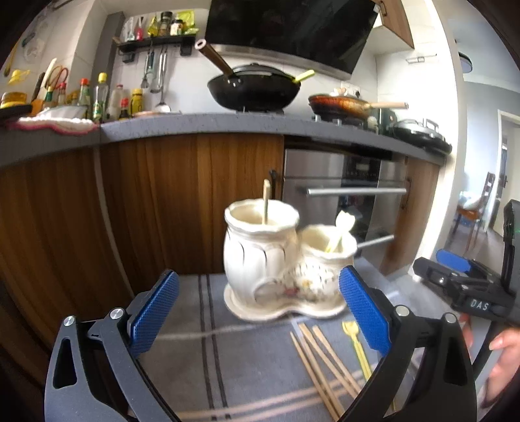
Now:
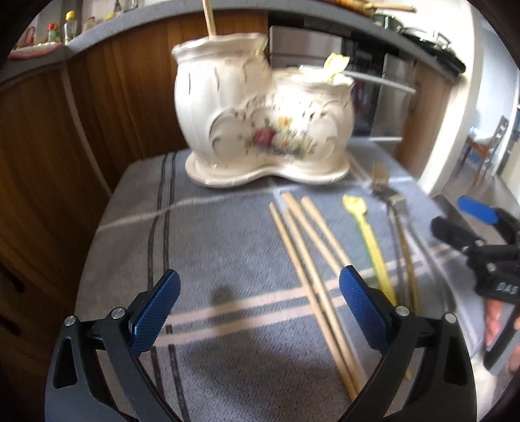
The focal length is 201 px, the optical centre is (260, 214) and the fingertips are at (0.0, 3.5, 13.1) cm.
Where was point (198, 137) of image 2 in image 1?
[244, 291]
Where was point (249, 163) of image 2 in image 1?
[277, 305]
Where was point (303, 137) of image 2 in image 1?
[318, 292]
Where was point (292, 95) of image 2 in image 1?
[313, 264]
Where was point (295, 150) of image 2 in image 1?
[312, 299]
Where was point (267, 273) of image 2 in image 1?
[292, 380]
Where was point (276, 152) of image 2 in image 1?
[298, 298]
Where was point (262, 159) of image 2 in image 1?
[286, 301]
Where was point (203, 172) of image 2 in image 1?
[241, 308]
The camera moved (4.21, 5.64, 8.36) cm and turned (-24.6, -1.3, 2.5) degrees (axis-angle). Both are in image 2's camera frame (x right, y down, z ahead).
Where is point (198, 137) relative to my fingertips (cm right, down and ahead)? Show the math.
Same point in image 1: (244, 291)
Lens distortion: too large to triangulate
Depth: about 15.9 cm
Right of the camera: about -5.4 cm
Down from the camera: about -6.7 cm
Offset = (right, down, depth) - fingertips = (-5.4, -6.7, 15.9) - (0.0, 3.5, 13.1) = (-5.4, -10.2, 2.8) cm
Between the fingers? no
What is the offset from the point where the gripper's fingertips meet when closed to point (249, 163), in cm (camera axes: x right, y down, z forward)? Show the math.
Same point in image 1: (277, 305)
Lens distortion: too large to triangulate
Depth: about 19.0 cm
Right of the camera: about -1.1 cm
Down from the camera: about -5.0 cm
Offset = (right, down, depth) - fingertips = (-1.1, -5.0, 19.0) - (0.0, 3.5, 13.1) = (-1.1, -8.5, 5.9) cm
Between the fingers? no
